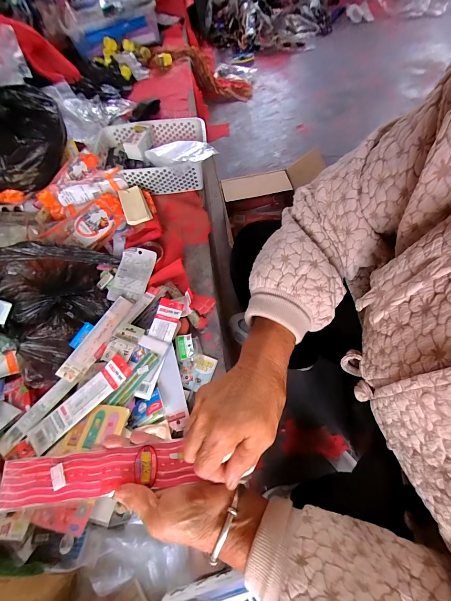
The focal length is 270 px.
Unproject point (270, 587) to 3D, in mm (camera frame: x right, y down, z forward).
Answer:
(35, 219, 198)

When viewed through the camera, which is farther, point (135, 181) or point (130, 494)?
point (135, 181)

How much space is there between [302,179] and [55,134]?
0.694 metres

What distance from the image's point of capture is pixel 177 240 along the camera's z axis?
2.344ft

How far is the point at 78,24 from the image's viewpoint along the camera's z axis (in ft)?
3.321

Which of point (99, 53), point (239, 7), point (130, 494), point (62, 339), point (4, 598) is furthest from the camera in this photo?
point (239, 7)

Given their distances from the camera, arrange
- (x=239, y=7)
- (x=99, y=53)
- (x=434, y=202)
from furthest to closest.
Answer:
(x=239, y=7)
(x=99, y=53)
(x=434, y=202)

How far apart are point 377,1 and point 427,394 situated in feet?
9.277

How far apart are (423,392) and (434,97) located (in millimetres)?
182

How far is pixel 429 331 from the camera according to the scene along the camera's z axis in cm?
16.2

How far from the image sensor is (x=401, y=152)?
19.6 cm

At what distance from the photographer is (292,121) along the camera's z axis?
1.215m

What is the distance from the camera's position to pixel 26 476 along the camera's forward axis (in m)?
0.281

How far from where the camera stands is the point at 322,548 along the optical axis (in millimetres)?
195

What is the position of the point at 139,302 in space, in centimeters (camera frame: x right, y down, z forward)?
(-19.4, 0.6, 63.3)

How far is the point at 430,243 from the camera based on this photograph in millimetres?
163

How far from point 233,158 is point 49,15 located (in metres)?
0.859

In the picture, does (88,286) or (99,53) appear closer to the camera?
(88,286)

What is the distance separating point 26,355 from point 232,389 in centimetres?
50.9

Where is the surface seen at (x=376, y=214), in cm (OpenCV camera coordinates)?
(13.4, -7.5, 23.4)

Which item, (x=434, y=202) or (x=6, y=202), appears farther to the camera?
(x=6, y=202)

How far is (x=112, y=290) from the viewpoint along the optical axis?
64.9cm

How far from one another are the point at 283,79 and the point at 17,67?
45.03 inches
